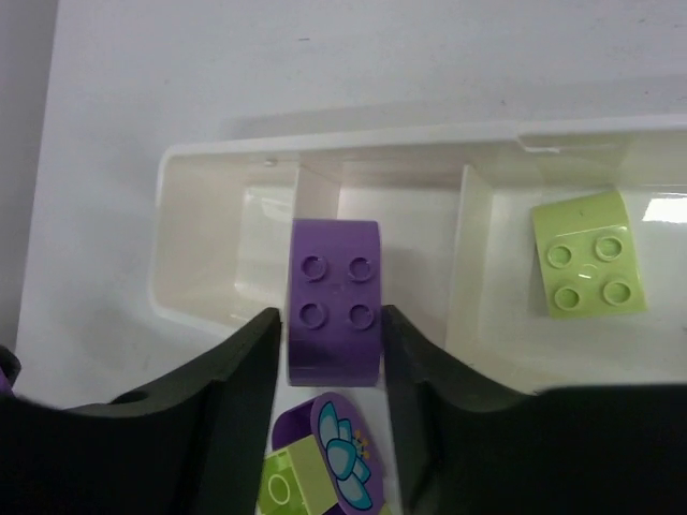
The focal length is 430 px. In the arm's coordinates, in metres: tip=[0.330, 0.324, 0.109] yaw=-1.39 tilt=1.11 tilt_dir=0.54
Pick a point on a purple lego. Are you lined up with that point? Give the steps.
Purple lego: pixel (334, 284)
Spot straight below the gripper: (330, 315)
Error right in the image ≈ 0.005 m
Error up in the image ≈ 0.010 m
Image right, in the arm's axes = (cos(yaw), sin(yaw)) = (cos(-1.39), sin(-1.39)) = (0.180, -0.984)
Image up, in the arm's axes = (-sin(yaw), cos(yaw)) = (0.984, 0.180)
Move = error right × image right + error up × image up = 0.005 × (0.180, -0.984) + 0.010 × (0.984, 0.180) = (0.011, -0.003) m
Goal = tip + move = (0.330, 0.324) + (0.011, -0.003) = (0.341, 0.321) m
Distance to move = √(0.011² + (-0.003)²) = 0.011 m
Lined up (within 0.02 m)? 0.011 < 0.02, so yes
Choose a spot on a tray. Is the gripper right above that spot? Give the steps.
Tray: pixel (204, 172)
Spot straight below the gripper: (330, 315)
Error right in the image ≈ -0.124 m
Error up in the image ≈ 0.087 m
Image right, in the arm's axes = (cos(yaw), sin(yaw)) = (cos(-1.39), sin(-1.39)) = (0.180, -0.984)
Image up, in the arm's axes = (-sin(yaw), cos(yaw)) = (0.984, 0.180)
Move = error right × image right + error up × image up = -0.124 × (0.180, -0.984) + 0.087 × (0.984, 0.180) = (0.063, 0.138) m
Goal = tip + move = (0.330, 0.324) + (0.063, 0.138) = (0.393, 0.462) m
Distance to move = √(0.063² + 0.138²) = 0.152 m
Lined up (within 0.02 m)? 0.152 ≥ 0.02, so no
